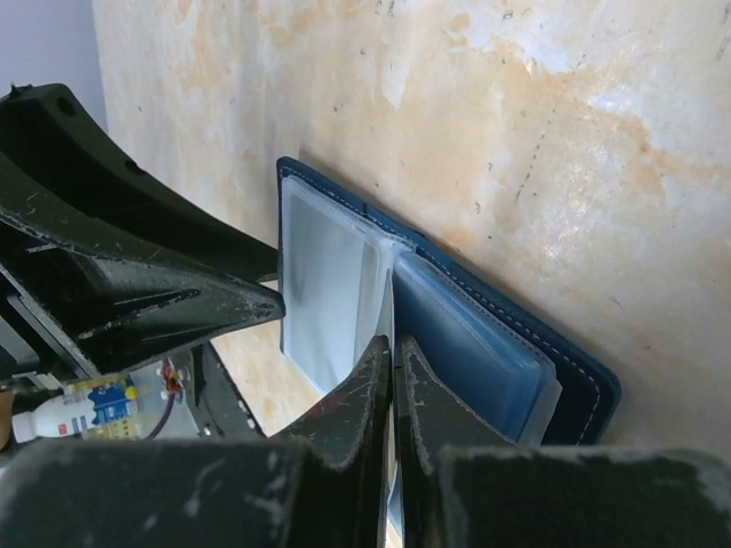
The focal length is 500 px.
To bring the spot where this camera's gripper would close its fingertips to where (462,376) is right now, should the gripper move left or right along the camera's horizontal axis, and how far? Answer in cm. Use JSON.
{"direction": "right", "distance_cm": 1.8}

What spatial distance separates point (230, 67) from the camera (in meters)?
0.263

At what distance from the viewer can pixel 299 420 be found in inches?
3.36

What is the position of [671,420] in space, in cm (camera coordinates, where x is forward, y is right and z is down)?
(9.7, 6.4, 3.1)

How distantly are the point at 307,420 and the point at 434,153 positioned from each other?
0.294ft

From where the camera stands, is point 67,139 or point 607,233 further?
point 67,139

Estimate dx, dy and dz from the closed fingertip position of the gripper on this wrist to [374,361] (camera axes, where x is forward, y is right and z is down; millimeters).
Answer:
(-32, -7, -1)

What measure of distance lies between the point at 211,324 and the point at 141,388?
24.93 inches

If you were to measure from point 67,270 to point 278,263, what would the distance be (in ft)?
0.264

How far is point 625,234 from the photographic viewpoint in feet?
0.325

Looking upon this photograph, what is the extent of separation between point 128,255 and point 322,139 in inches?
3.30

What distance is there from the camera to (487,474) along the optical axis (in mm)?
32

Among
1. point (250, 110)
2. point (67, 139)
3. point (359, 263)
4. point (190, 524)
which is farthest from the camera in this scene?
point (250, 110)

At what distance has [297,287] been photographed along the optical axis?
217 mm

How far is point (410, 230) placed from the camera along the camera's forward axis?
15.5cm

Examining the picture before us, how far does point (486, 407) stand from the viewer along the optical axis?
0.127 m

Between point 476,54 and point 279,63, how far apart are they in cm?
11.9

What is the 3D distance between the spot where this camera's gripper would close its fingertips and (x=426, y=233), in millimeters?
36

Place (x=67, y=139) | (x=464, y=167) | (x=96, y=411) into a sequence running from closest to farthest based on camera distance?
(x=464, y=167) → (x=67, y=139) → (x=96, y=411)

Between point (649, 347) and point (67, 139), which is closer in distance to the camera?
point (649, 347)

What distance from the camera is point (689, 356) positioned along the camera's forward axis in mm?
92

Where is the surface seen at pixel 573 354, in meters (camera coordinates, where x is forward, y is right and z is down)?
(0.111, 0.049, 0.019)

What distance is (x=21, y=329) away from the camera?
0.205m

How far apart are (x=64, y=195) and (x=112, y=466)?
213 millimetres

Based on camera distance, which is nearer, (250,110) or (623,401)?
(623,401)

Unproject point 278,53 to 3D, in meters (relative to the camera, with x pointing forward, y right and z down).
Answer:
(0.215, -0.037, -0.094)

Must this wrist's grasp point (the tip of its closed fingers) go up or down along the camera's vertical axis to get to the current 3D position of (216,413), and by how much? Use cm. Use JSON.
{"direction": "down", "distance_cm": 9.4}
